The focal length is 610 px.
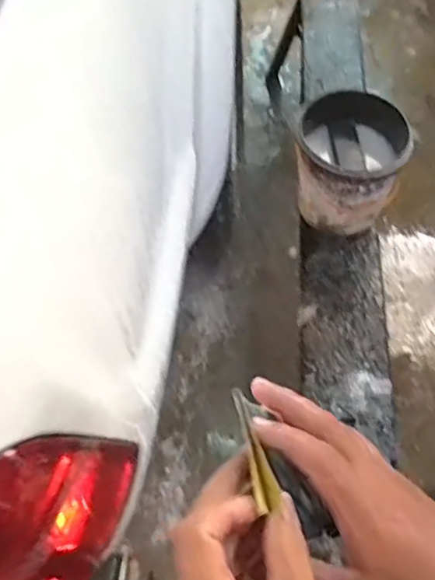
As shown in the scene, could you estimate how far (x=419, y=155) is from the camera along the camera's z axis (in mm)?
1915

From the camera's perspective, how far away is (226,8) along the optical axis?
0.898 meters

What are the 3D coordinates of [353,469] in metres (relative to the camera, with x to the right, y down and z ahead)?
(0.079, 0.102, 0.354)

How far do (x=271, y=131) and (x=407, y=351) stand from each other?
0.884 m

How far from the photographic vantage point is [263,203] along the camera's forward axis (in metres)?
1.760

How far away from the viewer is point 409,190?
6.489 feet

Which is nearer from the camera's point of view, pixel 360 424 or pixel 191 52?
pixel 191 52

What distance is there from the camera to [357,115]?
4.091 ft

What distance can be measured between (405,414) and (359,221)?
0.588m

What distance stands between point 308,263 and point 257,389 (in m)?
0.909

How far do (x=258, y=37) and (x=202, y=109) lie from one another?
1614mm

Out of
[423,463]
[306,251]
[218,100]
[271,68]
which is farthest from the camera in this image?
[271,68]

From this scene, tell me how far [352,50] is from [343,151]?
554 millimetres

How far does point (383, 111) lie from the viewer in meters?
1.220

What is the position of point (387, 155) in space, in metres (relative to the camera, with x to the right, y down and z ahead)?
(0.366, -0.290, 1.251)

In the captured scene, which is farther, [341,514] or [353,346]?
[353,346]

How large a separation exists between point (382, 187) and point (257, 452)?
95.3 cm

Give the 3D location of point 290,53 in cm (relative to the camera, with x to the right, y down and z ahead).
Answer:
(25.8, -83.3, 204.8)

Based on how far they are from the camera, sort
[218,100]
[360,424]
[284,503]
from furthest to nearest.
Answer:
1. [360,424]
2. [218,100]
3. [284,503]

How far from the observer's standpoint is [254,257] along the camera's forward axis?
69.55 inches

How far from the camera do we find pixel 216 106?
0.942 metres

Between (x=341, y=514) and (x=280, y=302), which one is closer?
(x=341, y=514)

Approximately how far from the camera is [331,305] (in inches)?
48.76
